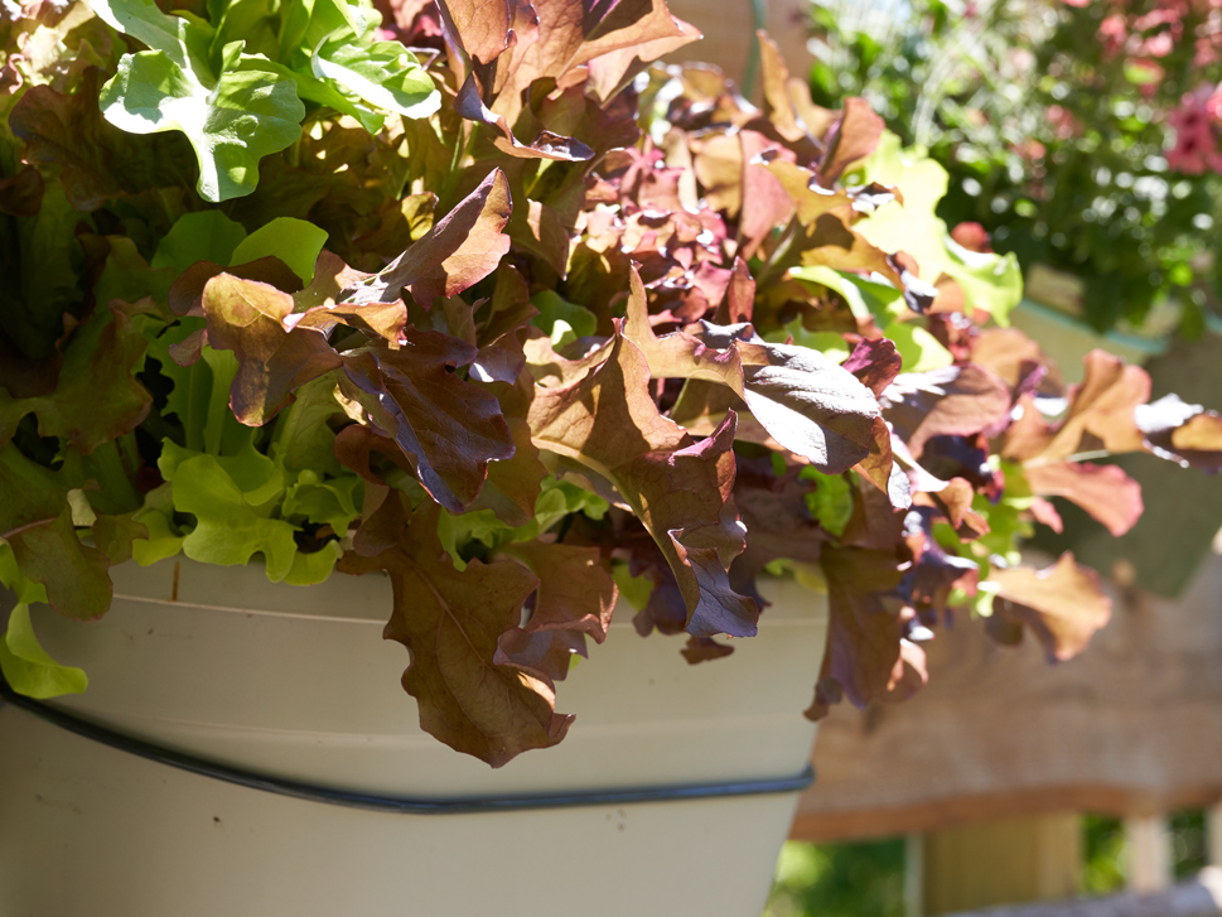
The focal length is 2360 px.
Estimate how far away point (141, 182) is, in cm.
78.5
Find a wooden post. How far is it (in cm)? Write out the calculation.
Position in the image: (1001, 863)
Endpoints: (918, 877), (1085, 849)
Apparent size = √((1085 − 918)² + (877 − 849)²) = 169 px
True size ≈ 10.6 cm
Depth = focal length × true size / apparent size = 2360 × 10.6 / 169 = 148.0 cm
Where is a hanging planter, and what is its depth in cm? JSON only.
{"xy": [365, 857], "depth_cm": 83.1}
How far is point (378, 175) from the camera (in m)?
0.795
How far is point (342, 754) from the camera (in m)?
0.823
